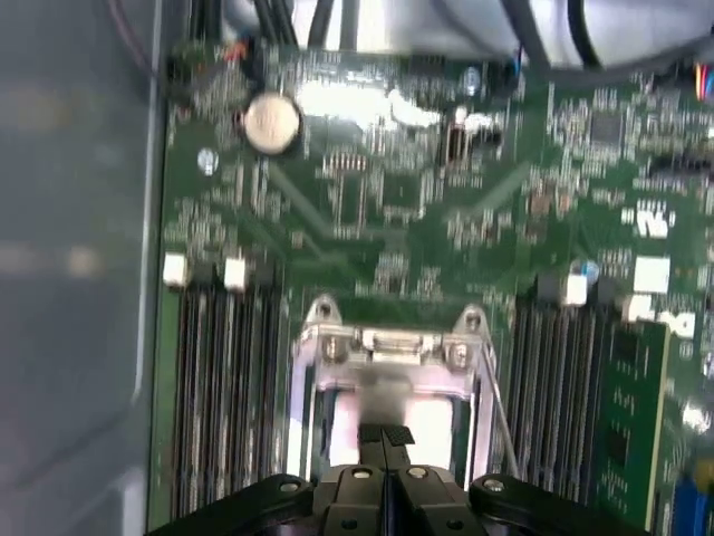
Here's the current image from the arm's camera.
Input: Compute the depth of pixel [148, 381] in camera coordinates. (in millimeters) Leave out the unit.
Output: 166
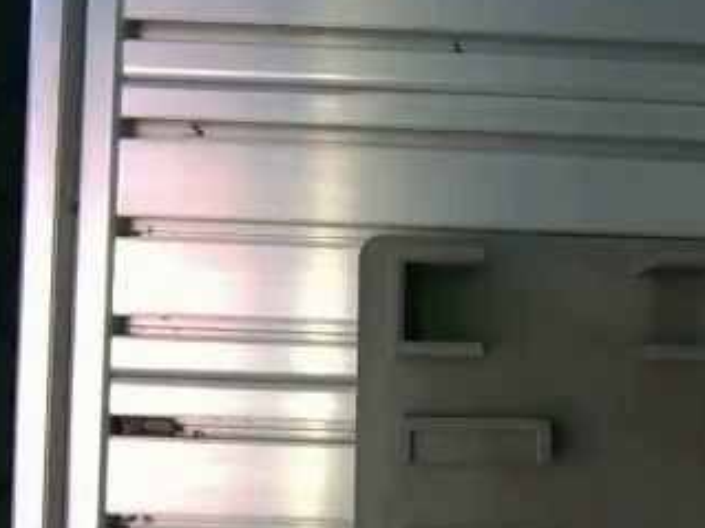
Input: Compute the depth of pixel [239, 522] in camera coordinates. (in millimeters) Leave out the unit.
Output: 350
